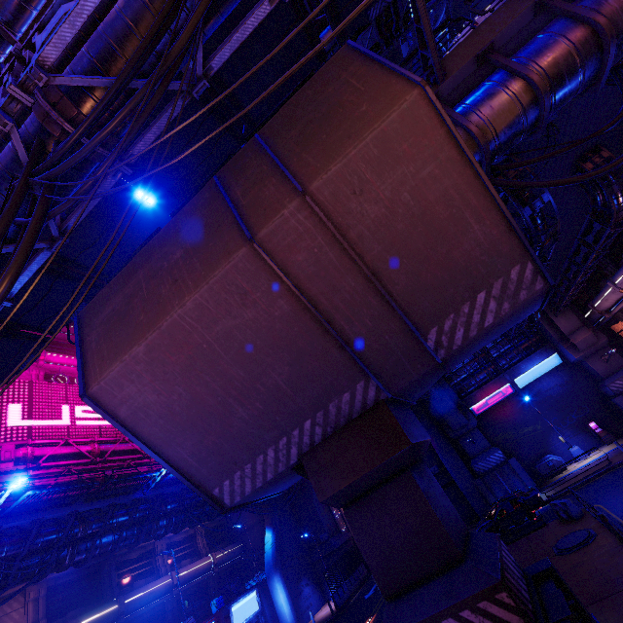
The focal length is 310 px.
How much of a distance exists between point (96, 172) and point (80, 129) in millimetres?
1081

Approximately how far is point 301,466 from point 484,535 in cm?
488

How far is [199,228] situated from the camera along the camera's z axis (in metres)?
7.56

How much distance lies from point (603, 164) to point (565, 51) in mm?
10096

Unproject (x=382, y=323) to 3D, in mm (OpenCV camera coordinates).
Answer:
(1594, 275, 7035)

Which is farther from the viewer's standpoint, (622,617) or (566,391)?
(566,391)

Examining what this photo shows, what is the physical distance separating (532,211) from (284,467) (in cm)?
1216

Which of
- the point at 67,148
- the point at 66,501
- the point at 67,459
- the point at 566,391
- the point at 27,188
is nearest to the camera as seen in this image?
the point at 67,148

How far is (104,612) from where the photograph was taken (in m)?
23.3

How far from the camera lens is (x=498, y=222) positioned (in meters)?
6.35

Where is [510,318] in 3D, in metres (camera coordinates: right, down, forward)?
(4.71, 0.17, 7.37)

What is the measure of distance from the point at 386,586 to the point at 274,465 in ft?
11.7

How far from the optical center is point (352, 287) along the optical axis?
6.79 meters

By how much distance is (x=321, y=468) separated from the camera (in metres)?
7.80

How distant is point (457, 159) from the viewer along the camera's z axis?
6.00 m

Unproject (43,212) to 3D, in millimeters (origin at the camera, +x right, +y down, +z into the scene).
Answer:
(-4950, -1824, 5750)

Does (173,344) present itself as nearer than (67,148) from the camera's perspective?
No

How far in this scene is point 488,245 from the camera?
6.49 metres

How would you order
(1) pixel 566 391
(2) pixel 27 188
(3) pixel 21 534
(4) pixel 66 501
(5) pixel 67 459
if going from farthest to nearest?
(1) pixel 566 391, (5) pixel 67 459, (4) pixel 66 501, (3) pixel 21 534, (2) pixel 27 188

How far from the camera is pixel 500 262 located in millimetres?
6590

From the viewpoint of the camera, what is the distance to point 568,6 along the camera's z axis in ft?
22.2

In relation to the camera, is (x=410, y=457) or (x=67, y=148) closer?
(x=67, y=148)

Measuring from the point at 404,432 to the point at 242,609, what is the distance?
30.2 metres
